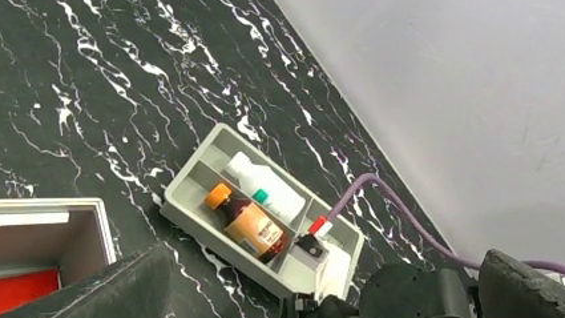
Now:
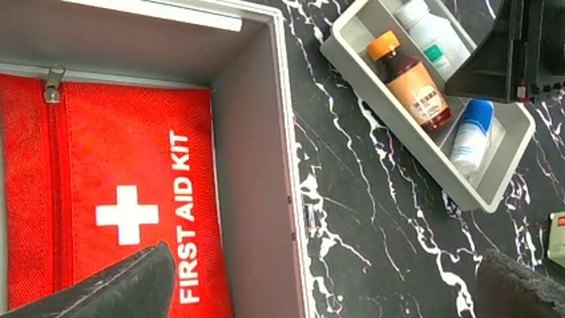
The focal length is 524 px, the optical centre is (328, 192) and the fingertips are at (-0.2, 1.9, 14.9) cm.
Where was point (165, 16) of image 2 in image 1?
out of view
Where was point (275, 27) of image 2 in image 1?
[98, 213]
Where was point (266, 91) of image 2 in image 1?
[98, 265]
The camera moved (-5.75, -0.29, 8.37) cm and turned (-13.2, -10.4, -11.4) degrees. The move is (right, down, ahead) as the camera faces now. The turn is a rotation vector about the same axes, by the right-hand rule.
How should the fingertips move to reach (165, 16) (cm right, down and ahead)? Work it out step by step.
Same point in image 1: out of view, so can't triangulate
Depth by eye ≈ 28.4 cm
Right of the camera = (x - centre x) · depth / focal length = (165 - 328) · 28.4 / 524 = -8.8 cm
Down from the camera = (y - centre y) · depth / focal length = (16 - 192) · 28.4 / 524 = -9.5 cm
Offset = (right, down, depth) - fingertips = (-8.8, -9.5, 28.4) - (-0.2, 1.9, 14.9) = (-8.6, -11.4, 13.5) cm
Between the fingers? no
